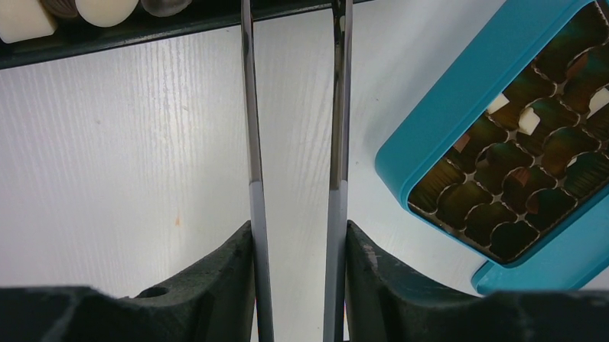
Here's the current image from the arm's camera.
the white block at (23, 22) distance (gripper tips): 0.19m
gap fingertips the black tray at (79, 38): 0.17m
